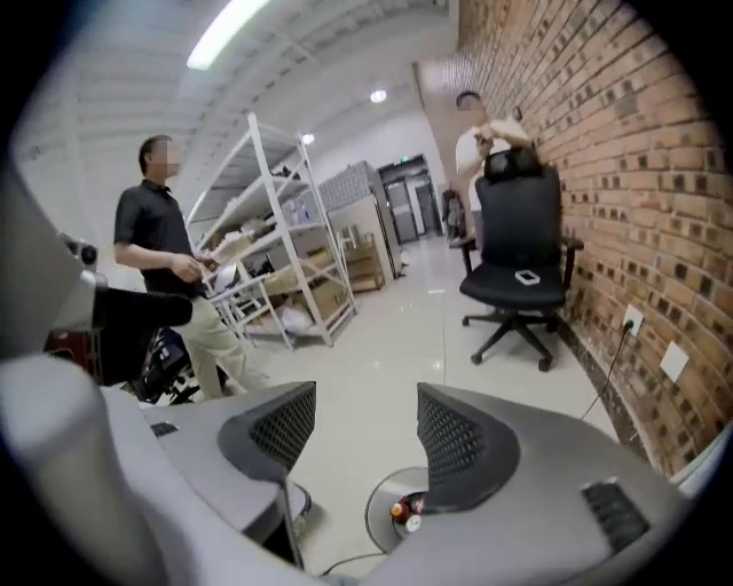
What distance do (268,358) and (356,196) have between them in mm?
2347

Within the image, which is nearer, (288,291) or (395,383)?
(395,383)

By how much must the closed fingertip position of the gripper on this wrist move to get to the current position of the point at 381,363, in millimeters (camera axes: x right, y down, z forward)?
(105, 418, 1025)

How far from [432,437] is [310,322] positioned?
153.6 cm

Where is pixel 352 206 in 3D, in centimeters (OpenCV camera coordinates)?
(-22.5, -129.1, 236.5)

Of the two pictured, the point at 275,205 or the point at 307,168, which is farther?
the point at 307,168

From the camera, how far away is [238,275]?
1332 millimetres

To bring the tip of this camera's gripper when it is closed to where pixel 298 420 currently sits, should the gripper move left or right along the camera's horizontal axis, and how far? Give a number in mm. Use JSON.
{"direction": "left", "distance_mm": 35}

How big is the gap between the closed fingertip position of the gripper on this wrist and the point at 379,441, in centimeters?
82.1

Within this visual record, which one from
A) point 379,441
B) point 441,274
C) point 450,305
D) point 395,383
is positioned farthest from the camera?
point 441,274

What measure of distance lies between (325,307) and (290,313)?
32.1 centimetres

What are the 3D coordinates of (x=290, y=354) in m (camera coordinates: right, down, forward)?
(-0.733, 0.568, 1.515)

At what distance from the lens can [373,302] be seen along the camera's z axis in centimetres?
210.7

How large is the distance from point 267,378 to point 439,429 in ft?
5.22

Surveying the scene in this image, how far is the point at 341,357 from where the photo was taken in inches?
51.17

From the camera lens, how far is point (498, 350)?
0.89 meters

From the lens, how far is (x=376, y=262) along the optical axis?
8.242ft

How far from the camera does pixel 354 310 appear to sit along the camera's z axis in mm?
1929

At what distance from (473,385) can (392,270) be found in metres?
2.04

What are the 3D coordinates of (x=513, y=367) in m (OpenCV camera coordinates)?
(0.805, 0.405, 0.742)

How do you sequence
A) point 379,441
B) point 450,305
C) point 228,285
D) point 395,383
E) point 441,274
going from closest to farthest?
point 379,441
point 395,383
point 228,285
point 450,305
point 441,274

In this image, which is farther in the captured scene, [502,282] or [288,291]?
[288,291]

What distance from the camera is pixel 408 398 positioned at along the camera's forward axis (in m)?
0.82

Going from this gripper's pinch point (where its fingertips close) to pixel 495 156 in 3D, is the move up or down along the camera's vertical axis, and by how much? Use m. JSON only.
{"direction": "up", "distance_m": 0.901}

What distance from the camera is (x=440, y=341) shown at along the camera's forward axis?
1.15 meters

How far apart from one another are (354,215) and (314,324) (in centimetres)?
171.2

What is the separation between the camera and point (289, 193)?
4.844 ft
